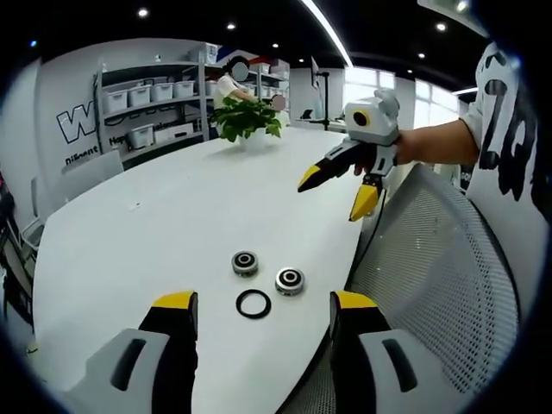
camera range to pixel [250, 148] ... 906 millimetres.
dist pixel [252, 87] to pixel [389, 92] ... 3421 millimetres.
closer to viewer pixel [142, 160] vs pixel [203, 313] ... Pixel [203, 313].
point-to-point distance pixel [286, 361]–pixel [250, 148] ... 907 millimetres.
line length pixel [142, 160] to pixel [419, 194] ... 2700 millimetres.
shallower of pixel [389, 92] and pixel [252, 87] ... Pixel [389, 92].
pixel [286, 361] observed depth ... 156 millimetres.
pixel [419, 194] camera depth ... 228 millimetres.
